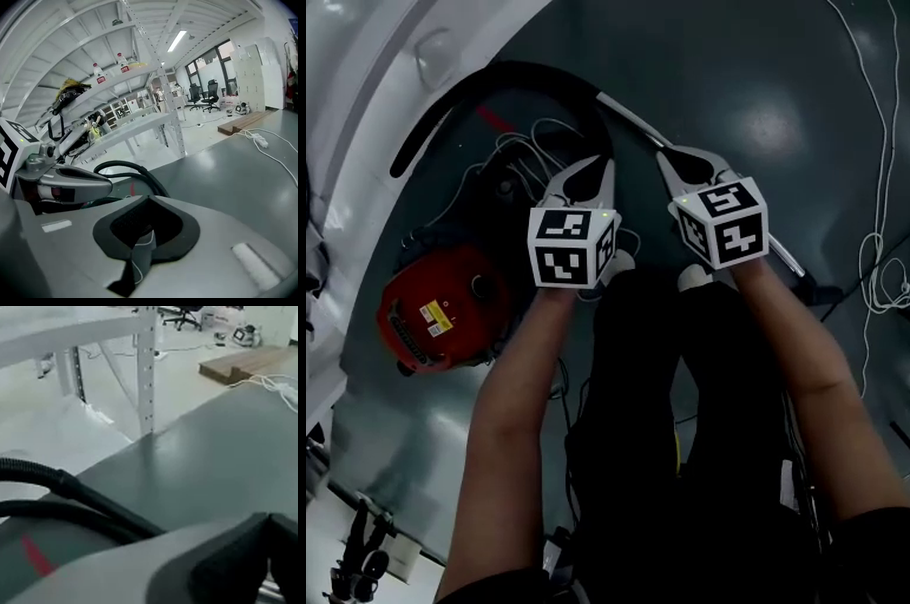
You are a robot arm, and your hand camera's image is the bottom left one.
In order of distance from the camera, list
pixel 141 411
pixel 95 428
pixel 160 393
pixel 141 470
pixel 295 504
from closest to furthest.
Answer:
pixel 295 504, pixel 141 470, pixel 141 411, pixel 95 428, pixel 160 393

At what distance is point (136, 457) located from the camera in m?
0.684

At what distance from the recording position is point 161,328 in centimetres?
325.5

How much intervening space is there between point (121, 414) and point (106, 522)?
40.31 inches

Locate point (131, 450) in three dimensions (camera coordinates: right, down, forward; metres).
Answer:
(-0.051, -0.013, 0.706)

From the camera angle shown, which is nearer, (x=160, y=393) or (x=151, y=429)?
(x=151, y=429)

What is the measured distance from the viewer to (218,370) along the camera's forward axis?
1692mm

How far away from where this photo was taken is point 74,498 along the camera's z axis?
0.487 meters

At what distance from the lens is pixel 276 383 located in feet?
3.263

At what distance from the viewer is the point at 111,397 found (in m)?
1.631

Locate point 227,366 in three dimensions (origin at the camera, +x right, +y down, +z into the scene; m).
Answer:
(0.672, -0.820, 1.772)

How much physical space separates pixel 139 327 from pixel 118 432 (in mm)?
519

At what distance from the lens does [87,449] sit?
0.908 meters

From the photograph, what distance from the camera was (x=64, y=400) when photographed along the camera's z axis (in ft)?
3.868

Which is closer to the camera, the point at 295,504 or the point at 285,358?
the point at 295,504

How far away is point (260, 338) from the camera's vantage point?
2766 millimetres

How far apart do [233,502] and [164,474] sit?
0.206 m

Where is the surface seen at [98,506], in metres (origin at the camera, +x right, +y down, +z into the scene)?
(-0.111, 0.110, 0.504)

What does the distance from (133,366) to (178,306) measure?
197.2cm

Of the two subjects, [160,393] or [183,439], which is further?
[160,393]

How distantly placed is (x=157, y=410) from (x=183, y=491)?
38.31 inches

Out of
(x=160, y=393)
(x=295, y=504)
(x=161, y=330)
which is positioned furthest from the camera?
(x=161, y=330)

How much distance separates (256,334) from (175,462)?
3.209 meters
